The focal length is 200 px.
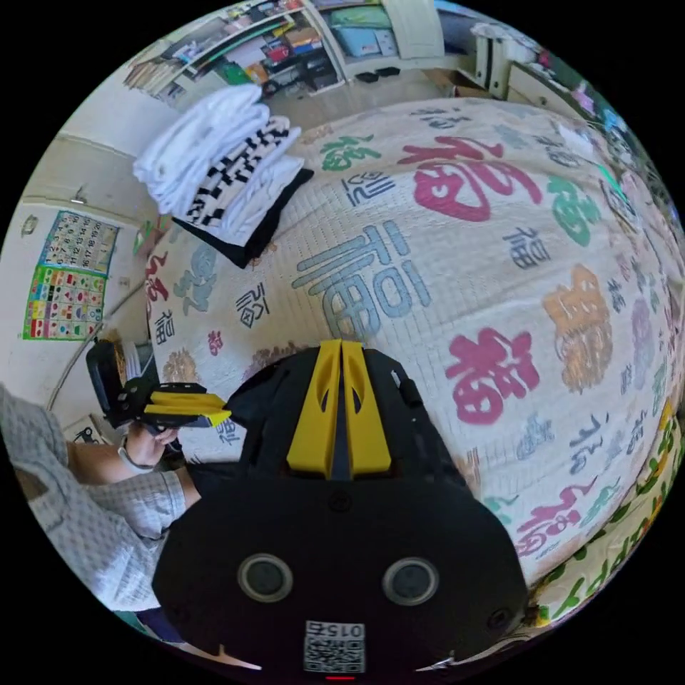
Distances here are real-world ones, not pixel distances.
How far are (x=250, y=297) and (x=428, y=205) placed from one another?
267 mm

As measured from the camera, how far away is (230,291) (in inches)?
11.22

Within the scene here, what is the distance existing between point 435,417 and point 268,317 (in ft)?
0.80

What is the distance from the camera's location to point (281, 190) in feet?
0.71

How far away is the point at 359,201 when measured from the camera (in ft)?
0.70

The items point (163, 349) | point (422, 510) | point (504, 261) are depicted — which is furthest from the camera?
point (163, 349)

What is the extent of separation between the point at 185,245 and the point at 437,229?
1.578ft

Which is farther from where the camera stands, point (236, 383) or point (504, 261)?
point (236, 383)

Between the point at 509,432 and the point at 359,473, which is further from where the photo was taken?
the point at 509,432

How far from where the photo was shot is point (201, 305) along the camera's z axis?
12.28 inches

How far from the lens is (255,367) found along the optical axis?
27.4cm

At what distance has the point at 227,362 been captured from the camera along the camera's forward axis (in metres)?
0.29

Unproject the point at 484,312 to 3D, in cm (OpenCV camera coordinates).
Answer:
(15.8, -3.7, 18.6)

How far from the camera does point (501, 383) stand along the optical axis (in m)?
0.18

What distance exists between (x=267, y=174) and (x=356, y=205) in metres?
0.12

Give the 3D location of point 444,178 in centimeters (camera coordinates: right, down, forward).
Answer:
(13.1, -21.2, 18.1)

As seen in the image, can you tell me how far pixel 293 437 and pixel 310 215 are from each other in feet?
0.88

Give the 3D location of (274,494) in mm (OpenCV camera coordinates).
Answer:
(-18, 41, 45)

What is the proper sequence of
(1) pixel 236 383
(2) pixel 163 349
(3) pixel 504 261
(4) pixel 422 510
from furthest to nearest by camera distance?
(2) pixel 163 349 > (1) pixel 236 383 > (3) pixel 504 261 > (4) pixel 422 510

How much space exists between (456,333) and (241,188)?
0.976ft

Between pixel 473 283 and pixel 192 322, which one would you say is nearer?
pixel 473 283

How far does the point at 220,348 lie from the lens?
0.30 m

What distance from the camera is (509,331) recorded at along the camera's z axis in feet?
0.58
